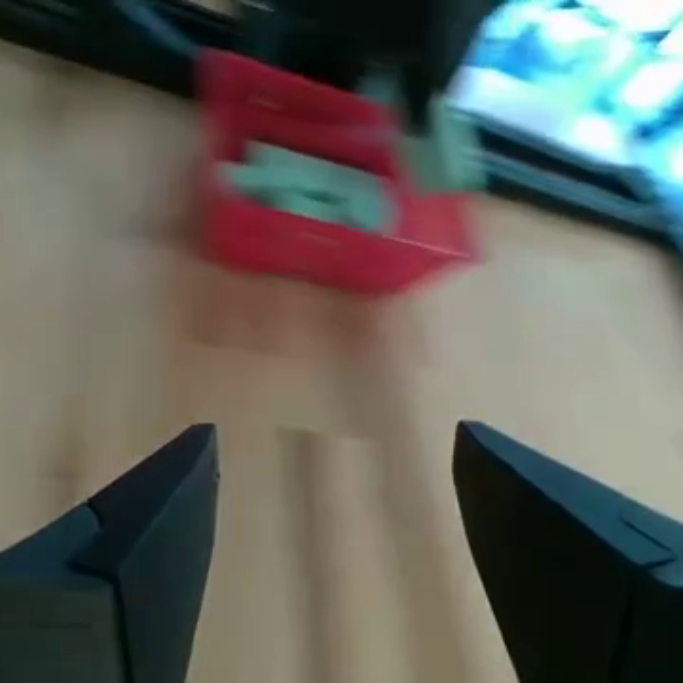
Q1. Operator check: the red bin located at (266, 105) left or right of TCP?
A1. left

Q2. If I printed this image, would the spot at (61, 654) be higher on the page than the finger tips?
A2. no

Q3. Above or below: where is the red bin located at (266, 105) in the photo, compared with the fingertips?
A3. above

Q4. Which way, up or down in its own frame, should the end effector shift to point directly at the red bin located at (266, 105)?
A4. up

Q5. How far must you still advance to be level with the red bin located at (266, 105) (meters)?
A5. 0.294

